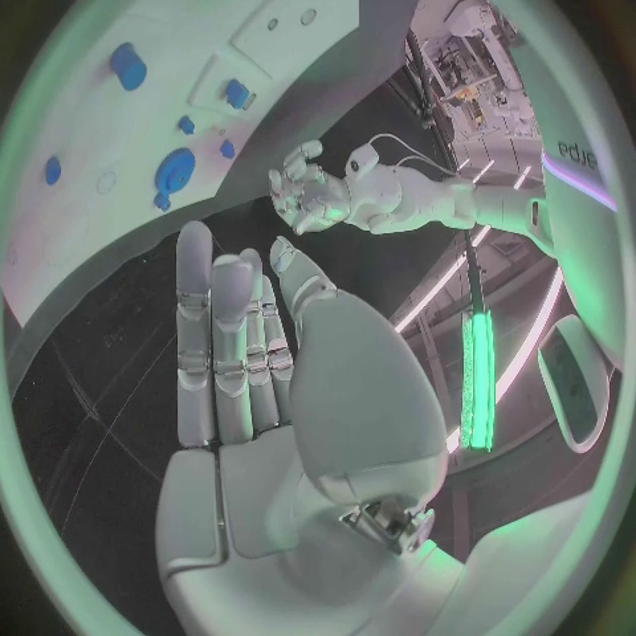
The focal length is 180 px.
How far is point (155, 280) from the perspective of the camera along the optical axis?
0.573m

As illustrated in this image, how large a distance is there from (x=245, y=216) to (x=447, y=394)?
2.501 metres

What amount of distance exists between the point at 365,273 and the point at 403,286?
36.1 centimetres

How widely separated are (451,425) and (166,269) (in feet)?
8.746

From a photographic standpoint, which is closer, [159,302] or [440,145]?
[440,145]

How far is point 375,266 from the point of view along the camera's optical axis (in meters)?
1.170

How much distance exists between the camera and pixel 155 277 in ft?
1.881

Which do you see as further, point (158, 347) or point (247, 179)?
point (158, 347)

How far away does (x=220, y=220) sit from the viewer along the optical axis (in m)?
0.819

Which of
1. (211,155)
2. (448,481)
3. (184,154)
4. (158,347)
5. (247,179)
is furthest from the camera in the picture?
(448,481)

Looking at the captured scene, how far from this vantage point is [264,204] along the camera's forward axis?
2.797 feet

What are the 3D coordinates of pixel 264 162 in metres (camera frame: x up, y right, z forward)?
(0.333, -0.129, 0.397)

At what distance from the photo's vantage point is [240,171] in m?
0.339

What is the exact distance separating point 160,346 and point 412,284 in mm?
1601

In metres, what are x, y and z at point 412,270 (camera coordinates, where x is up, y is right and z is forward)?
(0.292, 0.774, 1.235)

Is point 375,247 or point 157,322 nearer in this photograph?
point 157,322

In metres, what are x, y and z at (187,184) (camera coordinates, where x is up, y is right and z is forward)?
(0.178, -0.208, 0.221)

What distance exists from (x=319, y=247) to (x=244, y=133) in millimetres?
826

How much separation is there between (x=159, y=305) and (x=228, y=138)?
64.8 centimetres

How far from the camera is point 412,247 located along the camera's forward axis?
1.168 m

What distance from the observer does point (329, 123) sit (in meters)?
0.458

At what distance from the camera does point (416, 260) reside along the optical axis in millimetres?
1209

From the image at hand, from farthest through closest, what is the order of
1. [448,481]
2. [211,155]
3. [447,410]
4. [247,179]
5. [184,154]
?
[447,410] > [448,481] > [247,179] > [211,155] > [184,154]
